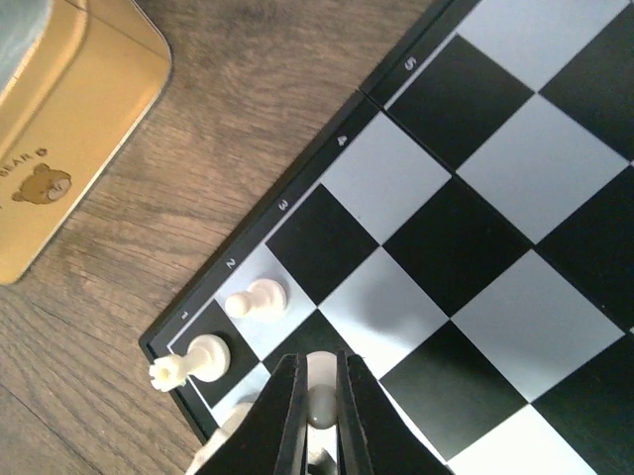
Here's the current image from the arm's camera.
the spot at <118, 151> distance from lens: 7.9 in
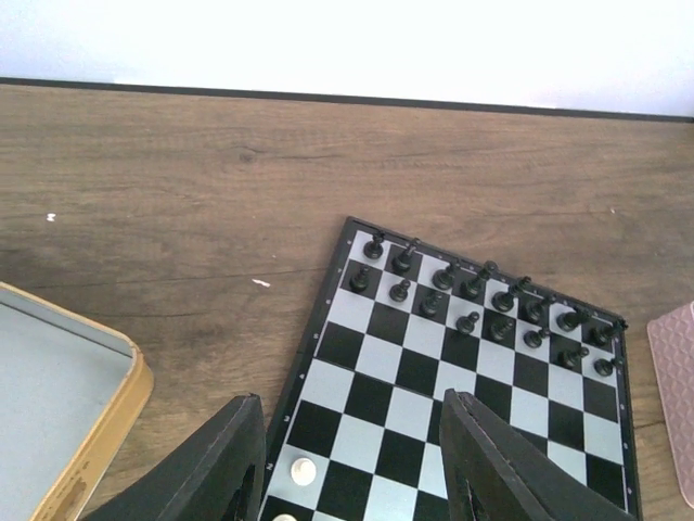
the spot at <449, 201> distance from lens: 18.1 in
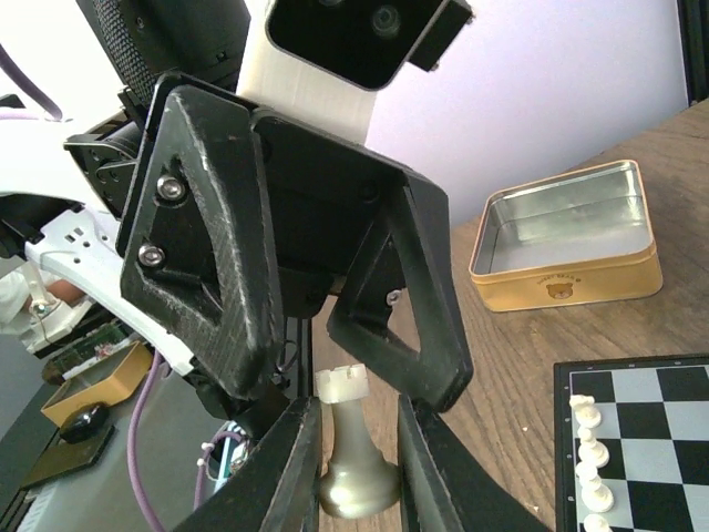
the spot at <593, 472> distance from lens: 11.9 in
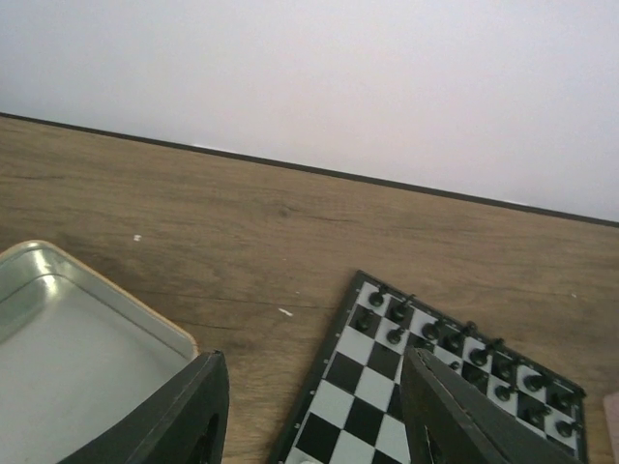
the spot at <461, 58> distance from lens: 18.9 in
